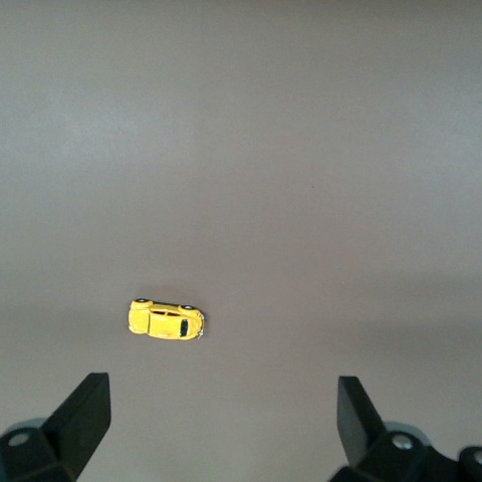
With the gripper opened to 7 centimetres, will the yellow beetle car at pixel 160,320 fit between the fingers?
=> yes
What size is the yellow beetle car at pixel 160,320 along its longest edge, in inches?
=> 4.2 inches
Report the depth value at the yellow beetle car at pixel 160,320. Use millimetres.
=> 532 millimetres
